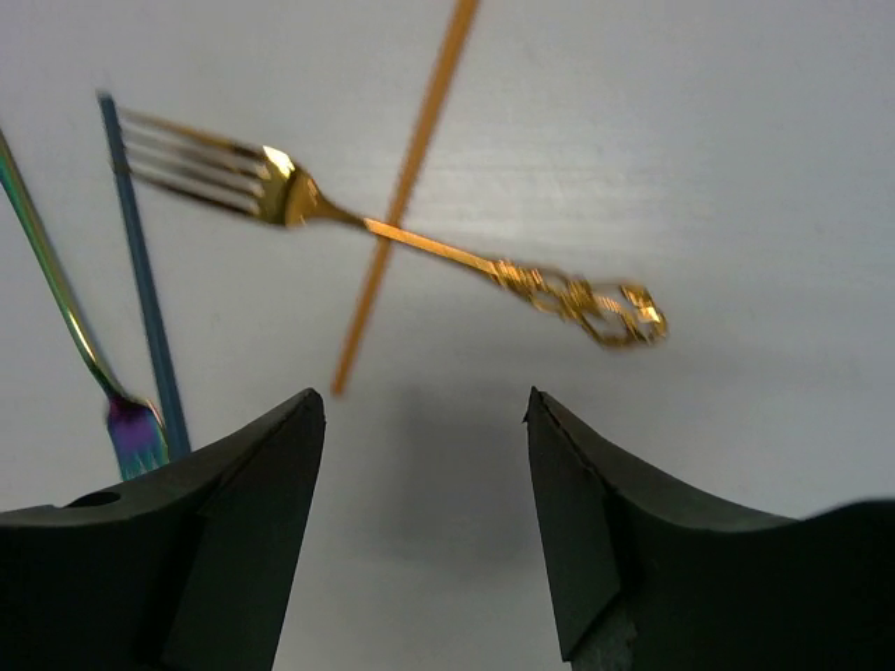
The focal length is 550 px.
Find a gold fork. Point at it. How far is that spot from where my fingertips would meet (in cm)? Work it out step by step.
Where the fingertips would meet: at (424, 405), depth ≈ 14.9 cm
Gold fork: at (249, 181), depth ≈ 20.9 cm
Forward = object depth − fingertip depth = 20.9 − 14.9 = 6.0 cm
Right of the fingertips ≈ -7.0 cm
Down from the fingertips ≈ -7.9 cm
Distance = √(forward² + right² + down²) = √(6.0² + (-7.0)² + (-7.9)²) = 12.1 cm
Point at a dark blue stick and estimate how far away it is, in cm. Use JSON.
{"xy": [169, 397], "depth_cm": 22.0}
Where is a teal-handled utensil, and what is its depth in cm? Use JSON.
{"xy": [134, 427], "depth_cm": 22.4}
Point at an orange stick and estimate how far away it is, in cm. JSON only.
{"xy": [430, 122], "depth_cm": 20.0}
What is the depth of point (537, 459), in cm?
13.0
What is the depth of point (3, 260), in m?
0.222
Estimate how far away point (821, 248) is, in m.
0.194
